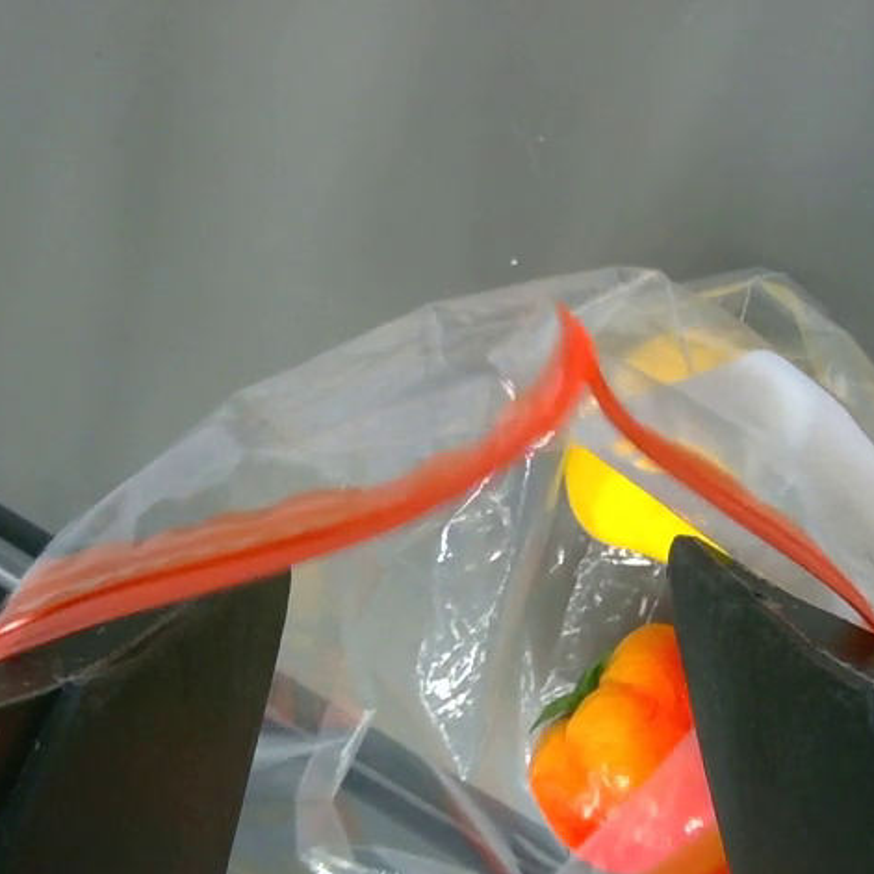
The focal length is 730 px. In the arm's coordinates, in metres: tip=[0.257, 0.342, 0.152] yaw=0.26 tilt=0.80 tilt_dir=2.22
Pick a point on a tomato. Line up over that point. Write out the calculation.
Tomato: pixel (616, 733)
Spot straight below the gripper: (613, 455)
Gap right in the image ≈ 0.013 m
Gap up in the image ≈ -0.088 m
Image right, in the arm's axes = (cos(yaw), sin(yaw)) = (cos(0.26), sin(0.26)) = (0.966, 0.257)
Image up, in the arm's axes = (-sin(yaw), cos(yaw)) = (-0.257, 0.966)
Move = gap right × image right + gap up × image up = 0.013 × (0.966, 0.257) + (-0.088) × (-0.257, 0.966) = (0.035, -0.082) m
Target = tip + move = (0.257, 0.342) + (0.035, -0.082) = (0.292, 0.260) m
Distance to move = √(0.035² + (-0.082)²) = 0.089 m
Lined up before the move (within 0.02 m)? 0.089 ≥ 0.02, so no
